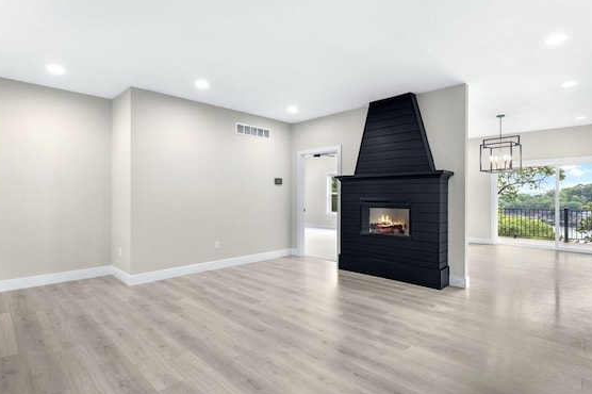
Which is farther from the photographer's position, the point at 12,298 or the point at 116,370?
the point at 12,298

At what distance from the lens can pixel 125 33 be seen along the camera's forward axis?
9.83 ft

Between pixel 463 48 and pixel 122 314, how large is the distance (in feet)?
15.0

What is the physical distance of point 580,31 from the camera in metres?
3.01

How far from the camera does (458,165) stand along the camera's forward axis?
4.38m

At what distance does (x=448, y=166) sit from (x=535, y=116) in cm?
328

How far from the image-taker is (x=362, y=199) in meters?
5.26

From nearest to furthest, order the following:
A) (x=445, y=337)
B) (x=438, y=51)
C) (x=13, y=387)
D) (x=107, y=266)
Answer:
(x=13, y=387)
(x=445, y=337)
(x=438, y=51)
(x=107, y=266)

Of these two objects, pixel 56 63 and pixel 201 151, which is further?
pixel 201 151

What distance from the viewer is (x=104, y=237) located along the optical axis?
16.1ft

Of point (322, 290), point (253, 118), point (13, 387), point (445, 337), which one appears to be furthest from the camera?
point (253, 118)

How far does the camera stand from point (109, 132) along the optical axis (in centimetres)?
498

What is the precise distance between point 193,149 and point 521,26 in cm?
442

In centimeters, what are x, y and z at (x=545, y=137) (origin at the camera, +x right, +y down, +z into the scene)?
(581, -138, 740)

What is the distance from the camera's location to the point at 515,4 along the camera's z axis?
2.59 metres

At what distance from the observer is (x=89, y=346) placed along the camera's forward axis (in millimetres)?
2582

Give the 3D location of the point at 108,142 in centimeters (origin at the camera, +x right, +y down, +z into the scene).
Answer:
(-301, -88, 497)

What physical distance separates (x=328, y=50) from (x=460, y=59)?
153 cm

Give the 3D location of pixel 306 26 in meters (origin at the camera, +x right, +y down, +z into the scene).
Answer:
(0.09, -1.56, 2.87)

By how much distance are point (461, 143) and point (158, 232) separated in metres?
4.54

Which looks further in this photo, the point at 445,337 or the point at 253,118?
the point at 253,118

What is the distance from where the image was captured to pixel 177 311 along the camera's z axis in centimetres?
338

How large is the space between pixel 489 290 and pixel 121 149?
18.3ft
